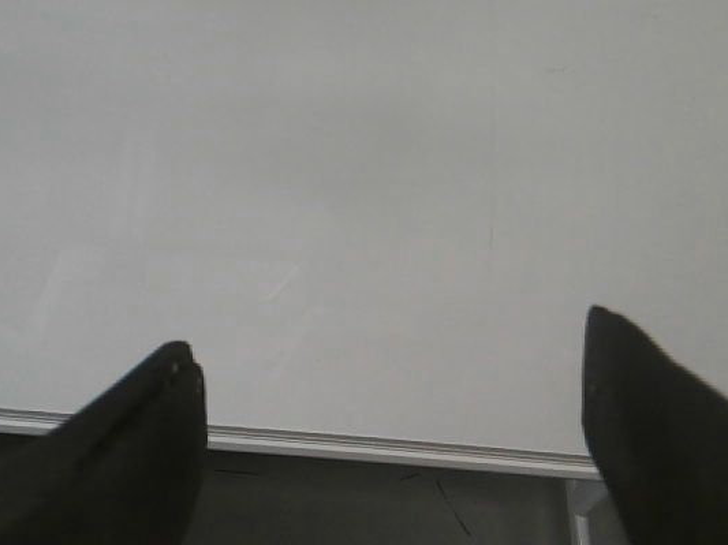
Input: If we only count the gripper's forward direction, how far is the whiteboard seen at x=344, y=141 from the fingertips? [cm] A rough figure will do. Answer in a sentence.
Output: Only counting the approach direction, the whiteboard seen at x=344, y=141 is forward of the fingertip plane by 25 cm.
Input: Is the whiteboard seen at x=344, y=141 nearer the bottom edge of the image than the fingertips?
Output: No.
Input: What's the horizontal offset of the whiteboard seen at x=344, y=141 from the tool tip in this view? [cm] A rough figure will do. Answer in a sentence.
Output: The left/right displacement of the whiteboard seen at x=344, y=141 relative to the tool tip is 3 cm to the left.
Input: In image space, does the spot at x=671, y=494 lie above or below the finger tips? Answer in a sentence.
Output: In the photo, the spot at x=671, y=494 is below the finger tips.
